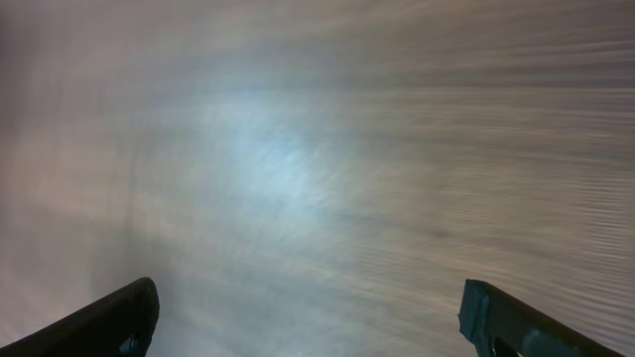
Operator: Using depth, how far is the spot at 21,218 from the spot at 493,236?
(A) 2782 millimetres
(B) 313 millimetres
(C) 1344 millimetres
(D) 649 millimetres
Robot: D
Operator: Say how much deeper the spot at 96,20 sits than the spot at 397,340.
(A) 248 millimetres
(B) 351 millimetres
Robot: A
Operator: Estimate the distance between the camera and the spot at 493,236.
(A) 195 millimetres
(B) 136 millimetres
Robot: A
